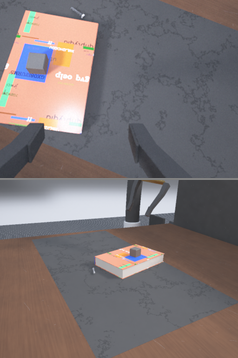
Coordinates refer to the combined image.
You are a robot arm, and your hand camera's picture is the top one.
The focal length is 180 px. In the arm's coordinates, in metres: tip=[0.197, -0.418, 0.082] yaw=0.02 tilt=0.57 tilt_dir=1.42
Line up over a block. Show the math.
Block: at (37, 63)
Spot straight below the gripper: (82, 135)
Error right in the picture ≈ -0.067 m
Error up in the picture ≈ 0.090 m
Picture right, in the arm's axes = (cos(yaw), sin(yaw)) = (cos(0.02), sin(0.02)) = (1.000, 0.020)
Picture up, in the arm's axes = (-sin(yaw), cos(yaw)) = (-0.020, 1.000)
Move = error right × picture right + error up × picture up = -0.067 × (1.000, 0.020) + 0.090 × (-0.020, 1.000) = (-0.069, 0.089) m
Target = tip + move = (0.197, -0.418) + (-0.069, 0.089) = (0.128, -0.329) m
Length of the move = √((-0.069)² + 0.089²) = 0.113 m
Lined up before moving (within 0.02 m)? 0.113 ≥ 0.02, so no
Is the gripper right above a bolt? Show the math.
Bolt: at (77, 13)
Spot straight below the gripper: (82, 135)
Error right in the picture ≈ -0.019 m
Error up in the picture ≈ 0.218 m
Picture right, in the arm's axes = (cos(yaw), sin(yaw)) = (cos(0.02), sin(0.02)) = (1.000, 0.020)
Picture up, in the arm's axes = (-sin(yaw), cos(yaw)) = (-0.020, 1.000)
Move = error right × picture right + error up × picture up = -0.019 × (1.000, 0.020) + 0.218 × (-0.020, 1.000) = (-0.023, 0.218) m
Target = tip + move = (0.197, -0.418) + (-0.023, 0.218) = (0.174, -0.200) m
Length of the move = √((-0.023)² + 0.218²) = 0.219 m
Lined up (within 0.02 m)? 0.219 ≥ 0.02, so no
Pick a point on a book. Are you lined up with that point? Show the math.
Book: at (60, 80)
Spot straight below the gripper: (82, 135)
Error right in the picture ≈ -0.035 m
Error up in the picture ≈ 0.076 m
Picture right, in the arm's axes = (cos(yaw), sin(yaw)) = (cos(0.02), sin(0.02)) = (1.000, 0.020)
Picture up, in the arm's axes = (-sin(yaw), cos(yaw)) = (-0.020, 1.000)
Move = error right × picture right + error up × picture up = -0.035 × (1.000, 0.020) + 0.076 × (-0.020, 1.000) = (-0.037, 0.075) m
Target = tip + move = (0.197, -0.418) + (-0.037, 0.075) = (0.160, -0.343) m
Length of the move = √((-0.037)² + 0.075²) = 0.084 m
Lined up (within 0.02 m)? 0.084 ≥ 0.02, so no
